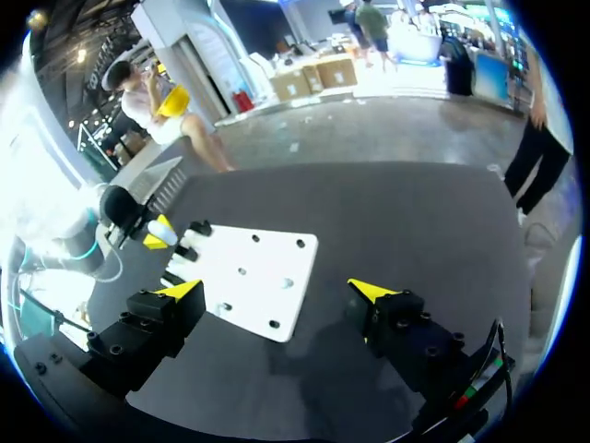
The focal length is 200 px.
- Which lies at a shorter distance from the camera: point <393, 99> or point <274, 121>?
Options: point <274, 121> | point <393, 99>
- point <393, 99>
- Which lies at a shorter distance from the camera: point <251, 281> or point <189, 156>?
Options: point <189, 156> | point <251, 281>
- point <251, 281>
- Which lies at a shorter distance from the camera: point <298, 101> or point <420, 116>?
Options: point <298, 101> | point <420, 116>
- point <420, 116>
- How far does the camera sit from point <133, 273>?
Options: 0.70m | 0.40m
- 0.40m
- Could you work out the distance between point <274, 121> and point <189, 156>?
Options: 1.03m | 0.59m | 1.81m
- 1.81m
